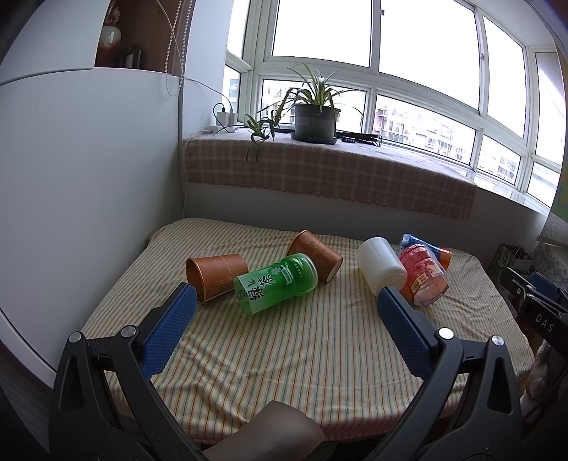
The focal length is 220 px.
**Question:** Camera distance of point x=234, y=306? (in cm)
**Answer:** 31 cm

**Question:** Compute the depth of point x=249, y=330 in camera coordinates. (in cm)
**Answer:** 28 cm

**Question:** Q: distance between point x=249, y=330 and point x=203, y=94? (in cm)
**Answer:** 70 cm

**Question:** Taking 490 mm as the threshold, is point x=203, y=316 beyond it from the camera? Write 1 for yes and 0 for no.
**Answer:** 0

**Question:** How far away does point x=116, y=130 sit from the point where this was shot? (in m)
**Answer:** 0.31 m

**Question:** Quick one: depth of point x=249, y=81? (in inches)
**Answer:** 41 in

